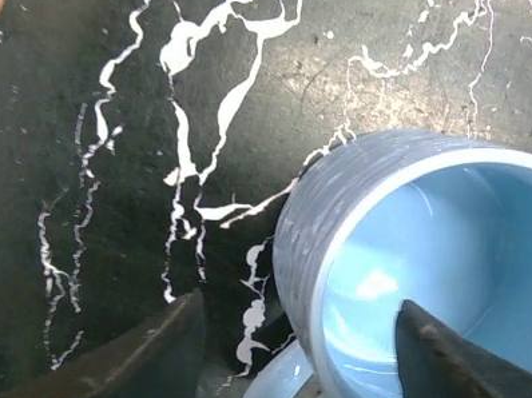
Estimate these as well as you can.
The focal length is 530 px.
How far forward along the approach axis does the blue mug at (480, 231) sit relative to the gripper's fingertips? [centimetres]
6.1 centimetres.
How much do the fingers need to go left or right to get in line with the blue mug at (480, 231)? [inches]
Right 2.9 inches.
